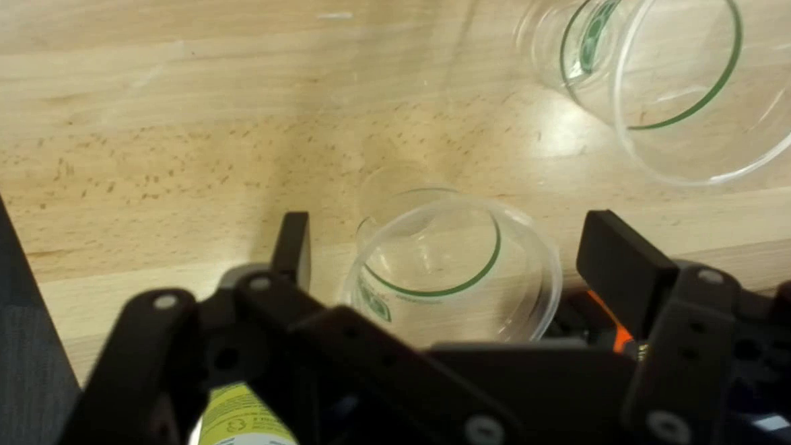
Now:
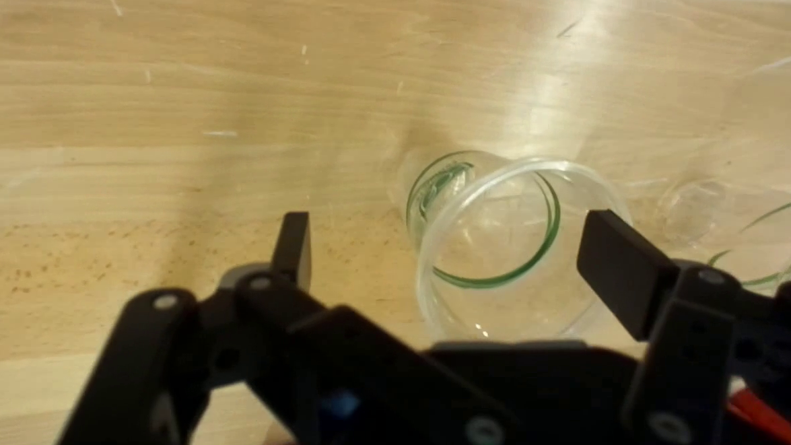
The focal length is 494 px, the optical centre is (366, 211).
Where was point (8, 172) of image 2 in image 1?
[133, 70]
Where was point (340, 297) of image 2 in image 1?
[460, 193]
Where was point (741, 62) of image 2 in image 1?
out of view
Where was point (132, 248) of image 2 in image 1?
[253, 147]
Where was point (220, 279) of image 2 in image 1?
[339, 177]
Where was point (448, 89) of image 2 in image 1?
out of view
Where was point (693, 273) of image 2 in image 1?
on the gripper
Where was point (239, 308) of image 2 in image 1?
on the gripper
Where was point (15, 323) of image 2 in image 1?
[147, 231]
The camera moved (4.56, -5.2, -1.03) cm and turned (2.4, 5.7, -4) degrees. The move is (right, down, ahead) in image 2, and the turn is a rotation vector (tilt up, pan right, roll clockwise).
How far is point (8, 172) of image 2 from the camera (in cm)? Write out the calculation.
In image 1: (133, 70)
Lens distortion: small
Corrected for the turn = (133, 70) rotated by (-2.4, -5.7, 4) degrees = (83, 67)
Disparity in y = 67 - 172 = -105 px
Pixels from centre = 67 - 211 = -144 px
Depth = (focal length * move down - pixels from centre * move ahead) / disparity = (494 * (-5.2) - (-144) * (-1.03)) / (-105) = (-2568.8 - 148.32) / (-105) = -2717.12 / (-105) = 25.9 cm
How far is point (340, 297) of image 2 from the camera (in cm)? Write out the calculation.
In image 1: (460, 193)
Lens distortion: small
Corrected for the turn = (460, 193) rotated by (-2.4, -5.7, 4) degrees = (410, 219)
Disparity in y = 219 - 297 = -78 px
Pixels from centre = 219 - 211 = 8 px
Depth = (focal length * move down - pixels from centre * move ahead) / disparity = (494 * (-5.2) - 8 * (-1.03)) / (-78) = (-2568.8 - (-8.24)) / (-78) = -2560.56 / (-78) = 32.8 cm
